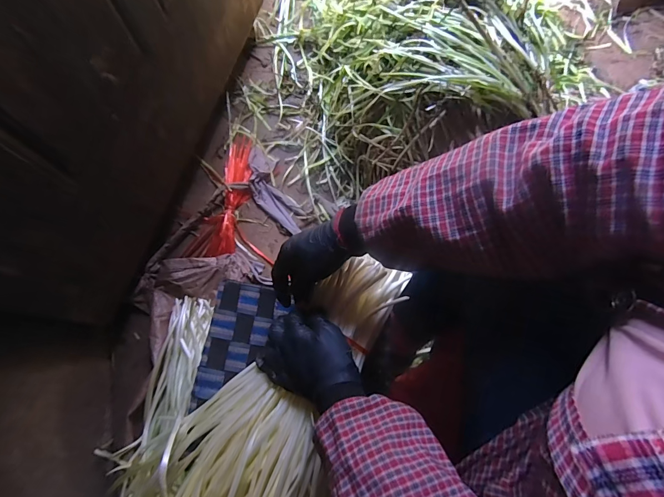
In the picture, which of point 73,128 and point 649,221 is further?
point 73,128

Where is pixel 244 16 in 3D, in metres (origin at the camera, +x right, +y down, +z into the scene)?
(-0.195, -0.513, 0.795)

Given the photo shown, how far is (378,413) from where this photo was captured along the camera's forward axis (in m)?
0.318

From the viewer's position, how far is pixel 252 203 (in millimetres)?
768

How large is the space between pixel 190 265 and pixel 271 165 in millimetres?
274

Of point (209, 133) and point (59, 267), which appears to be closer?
point (59, 267)

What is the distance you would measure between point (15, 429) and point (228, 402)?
11.14 inches

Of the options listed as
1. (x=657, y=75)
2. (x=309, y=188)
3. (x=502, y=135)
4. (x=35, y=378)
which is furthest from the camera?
(x=657, y=75)

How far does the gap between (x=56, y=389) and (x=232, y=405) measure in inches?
12.36

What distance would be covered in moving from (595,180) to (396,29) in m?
0.465

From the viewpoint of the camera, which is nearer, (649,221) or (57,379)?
(649,221)

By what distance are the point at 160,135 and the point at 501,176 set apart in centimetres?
56.4

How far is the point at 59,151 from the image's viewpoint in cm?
43.5

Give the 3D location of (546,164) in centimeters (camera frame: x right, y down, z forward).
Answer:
(13.7, -5.4, 22.9)

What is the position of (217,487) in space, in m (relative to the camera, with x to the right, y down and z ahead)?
(-0.127, 0.265, 0.399)

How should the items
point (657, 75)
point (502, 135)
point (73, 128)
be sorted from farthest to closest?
point (657, 75)
point (73, 128)
point (502, 135)

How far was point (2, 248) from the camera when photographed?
394mm

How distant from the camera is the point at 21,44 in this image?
35.2 cm

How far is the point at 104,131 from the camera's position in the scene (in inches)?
19.43

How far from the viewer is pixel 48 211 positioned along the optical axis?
1.430 ft

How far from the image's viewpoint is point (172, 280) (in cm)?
68.3

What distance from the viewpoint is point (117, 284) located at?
24.93 inches

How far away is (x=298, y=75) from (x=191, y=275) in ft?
1.730
